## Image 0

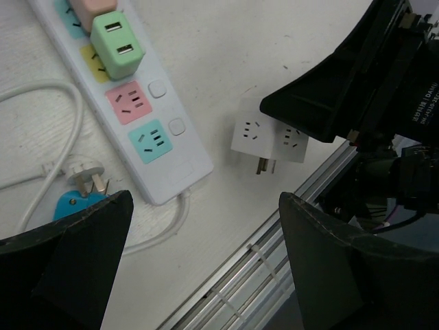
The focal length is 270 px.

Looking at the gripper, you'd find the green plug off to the left in this shot.
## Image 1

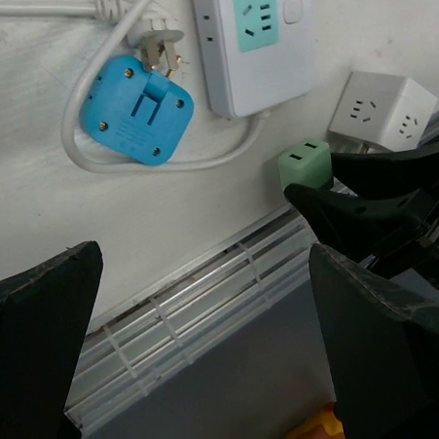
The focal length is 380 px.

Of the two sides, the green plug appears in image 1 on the right.
